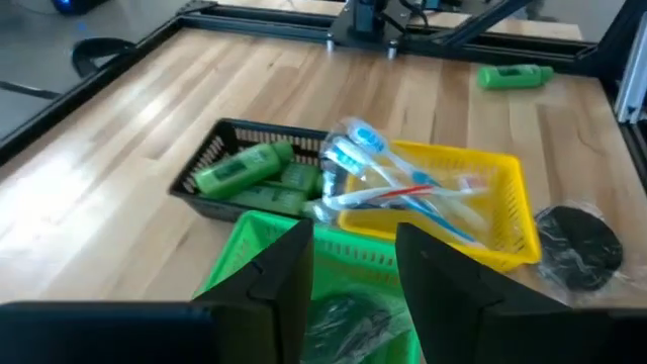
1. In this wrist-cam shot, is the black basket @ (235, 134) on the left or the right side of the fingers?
left
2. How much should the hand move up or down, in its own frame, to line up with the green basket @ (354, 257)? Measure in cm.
down by 9.4 centimetres
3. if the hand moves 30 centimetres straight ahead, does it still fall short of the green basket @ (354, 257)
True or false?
false
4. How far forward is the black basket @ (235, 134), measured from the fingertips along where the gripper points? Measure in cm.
26.8 centimetres
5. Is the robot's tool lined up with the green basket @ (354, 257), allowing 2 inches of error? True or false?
false
